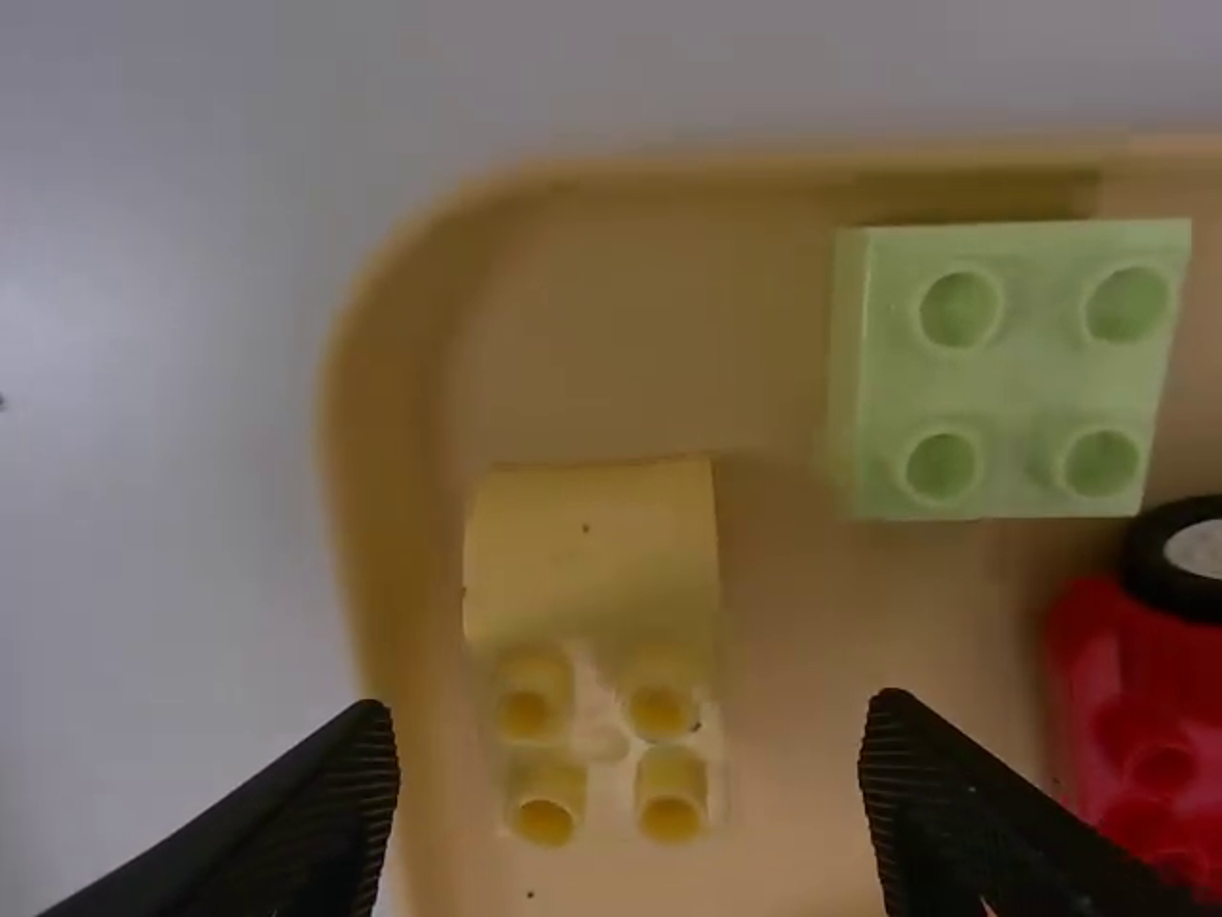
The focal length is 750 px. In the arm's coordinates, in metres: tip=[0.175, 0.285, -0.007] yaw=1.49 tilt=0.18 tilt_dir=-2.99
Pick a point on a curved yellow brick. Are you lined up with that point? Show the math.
Curved yellow brick: at (590, 553)
Going straight down, the gripper lands at: (631, 736)
Error right in the picture ~ -0.005 m
Error up in the picture ~ 0.024 m
Picture right, in the arm's axes = (cos(yaw), sin(yaw)) = (cos(1.49), sin(1.49)) = (0.081, 0.997)
Picture up, in the arm's axes = (-sin(yaw), cos(yaw)) = (-0.997, 0.081)
Move = error right * picture right + error up * picture up = -0.005 * (0.081, 0.997) + 0.024 * (-0.997, 0.081) = (-0.024, -0.003) m
Target = tip + move = (0.175, 0.285) + (-0.024, -0.003) = (0.151, 0.282) m
Length of the move = sqrt((-0.024)**2 + (-0.003)**2) = 0.024 m
Lined up (within 0.02 m)? 0.024 >= 0.02, so no
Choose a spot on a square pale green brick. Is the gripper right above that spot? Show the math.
Square pale green brick: at (1018, 373)
Going straight down, the gripper lands at: (631, 736)
Error right in the picture ~ 0.041 m
Error up in the picture ~ 0.046 m
Picture right, in the arm's axes = (cos(yaw), sin(yaw)) = (cos(1.49), sin(1.49)) = (0.081, 0.997)
Picture up, in the arm's axes = (-sin(yaw), cos(yaw)) = (-0.997, 0.081)
Move = error right * picture right + error up * picture up = 0.041 * (0.081, 0.997) + 0.046 * (-0.997, 0.081) = (-0.043, 0.045) m
Target = tip + move = (0.175, 0.285) + (-0.043, 0.045) = (0.132, 0.330) m
Length of the move = sqrt((-0.043)**2 + 0.045**2) = 0.062 m
Lined up (within 0.02 m)? 0.062 >= 0.02, so no
